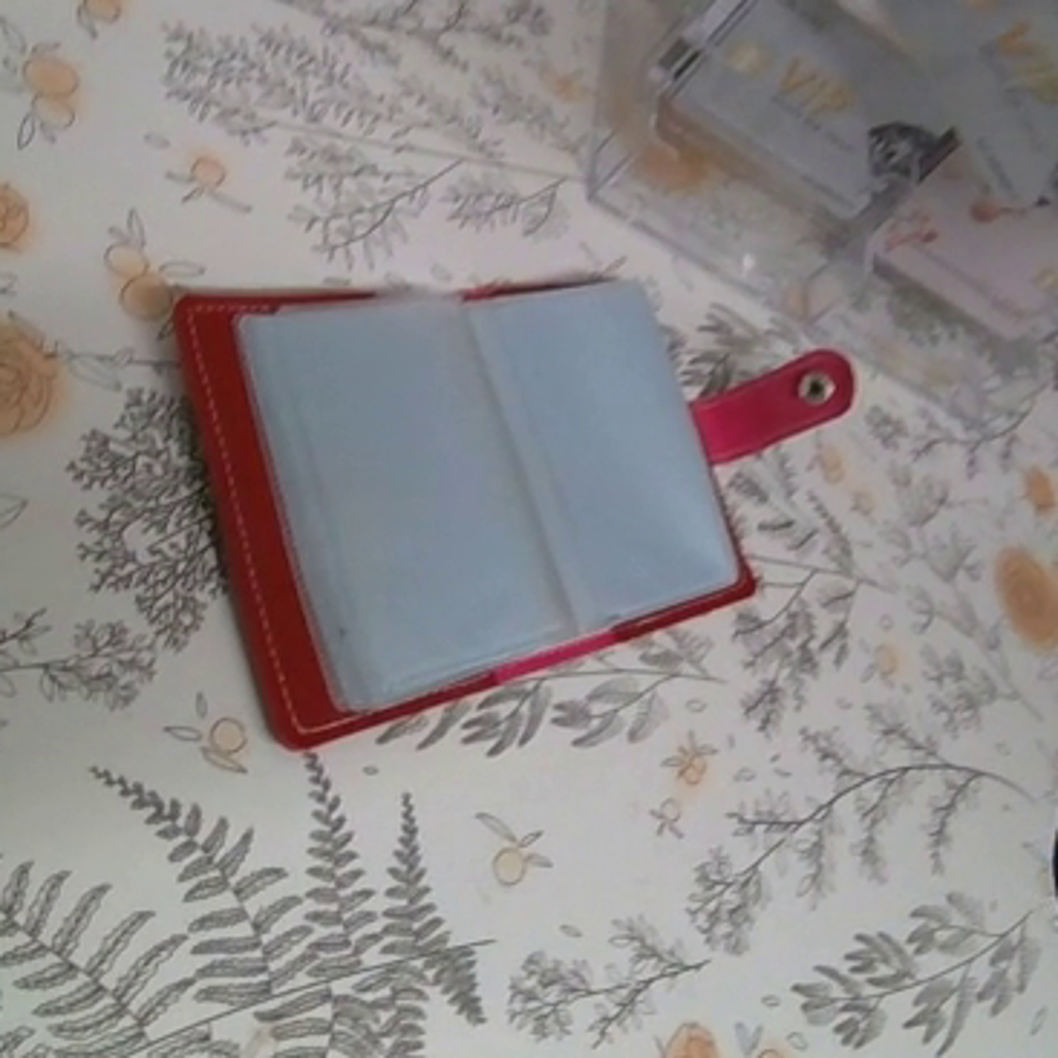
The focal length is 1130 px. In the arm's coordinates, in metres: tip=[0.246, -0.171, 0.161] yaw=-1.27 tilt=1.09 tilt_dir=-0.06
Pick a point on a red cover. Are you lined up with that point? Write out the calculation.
Red cover: pixel (272, 618)
Going straight down, the gripper lands at: (53, 941)
Gap right in the picture ≈ 0.032 m
Gap up in the picture ≈ 0.064 m
Picture right, in the arm's axes = (cos(yaw), sin(yaw)) = (cos(-1.27), sin(-1.27)) = (0.296, -0.955)
Picture up, in the arm's axes = (-sin(yaw), cos(yaw)) = (0.955, 0.296)
Move = gap right × picture right + gap up × picture up = 0.032 × (0.296, -0.955) + 0.064 × (0.955, 0.296) = (0.071, -0.012) m
Target = tip + move = (0.246, -0.171) + (0.071, -0.012) = (0.317, -0.183) m
Distance to move = √(0.071² + (-0.012)²) = 0.072 m
Lined up (within 0.02 m)? 0.072 ≥ 0.02, so no
